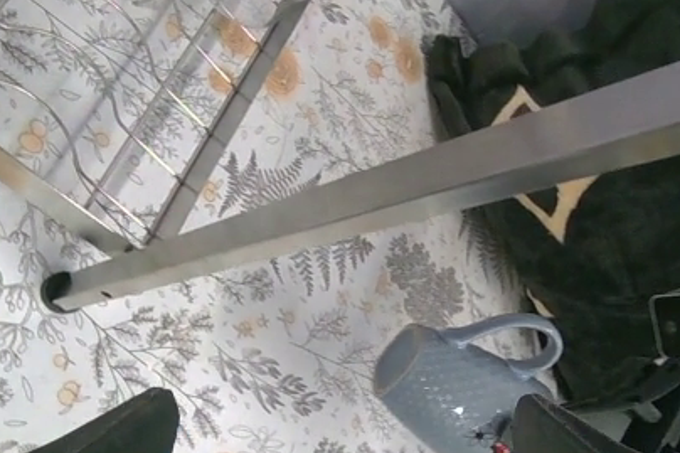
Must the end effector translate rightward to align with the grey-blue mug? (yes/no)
yes

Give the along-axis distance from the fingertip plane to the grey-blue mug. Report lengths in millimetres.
around 108 mm

